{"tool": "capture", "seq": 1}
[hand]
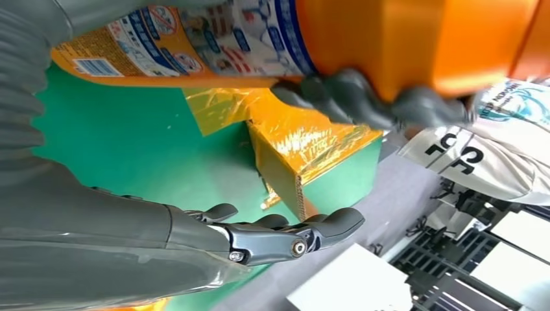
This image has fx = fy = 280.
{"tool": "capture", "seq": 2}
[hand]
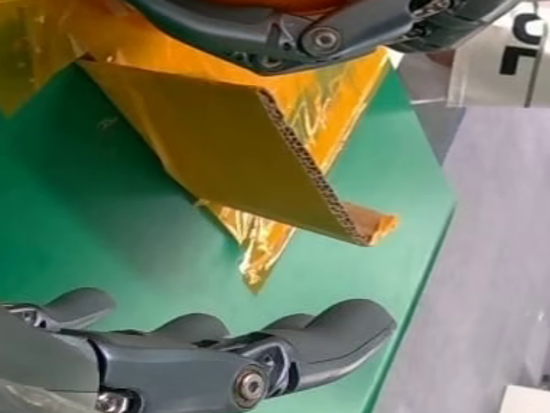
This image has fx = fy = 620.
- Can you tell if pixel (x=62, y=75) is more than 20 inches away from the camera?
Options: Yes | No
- No
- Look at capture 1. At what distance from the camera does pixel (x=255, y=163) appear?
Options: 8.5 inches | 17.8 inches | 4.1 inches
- 17.8 inches
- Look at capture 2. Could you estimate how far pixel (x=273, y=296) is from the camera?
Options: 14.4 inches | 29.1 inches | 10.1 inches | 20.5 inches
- 20.5 inches
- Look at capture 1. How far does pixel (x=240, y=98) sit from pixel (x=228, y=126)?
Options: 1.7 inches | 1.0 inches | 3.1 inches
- 1.7 inches
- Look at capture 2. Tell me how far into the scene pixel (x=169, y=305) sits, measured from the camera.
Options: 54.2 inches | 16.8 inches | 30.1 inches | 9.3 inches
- 16.8 inches
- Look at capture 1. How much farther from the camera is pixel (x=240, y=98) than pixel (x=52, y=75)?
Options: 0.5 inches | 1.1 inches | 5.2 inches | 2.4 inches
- 5.2 inches
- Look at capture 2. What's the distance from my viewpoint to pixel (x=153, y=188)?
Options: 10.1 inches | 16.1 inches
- 16.1 inches
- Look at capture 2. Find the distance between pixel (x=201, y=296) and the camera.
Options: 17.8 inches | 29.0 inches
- 17.8 inches
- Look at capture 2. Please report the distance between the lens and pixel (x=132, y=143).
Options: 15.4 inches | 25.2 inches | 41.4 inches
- 15.4 inches
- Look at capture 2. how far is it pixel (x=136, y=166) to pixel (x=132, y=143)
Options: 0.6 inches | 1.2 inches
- 0.6 inches
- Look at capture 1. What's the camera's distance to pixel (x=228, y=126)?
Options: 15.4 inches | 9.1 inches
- 15.4 inches
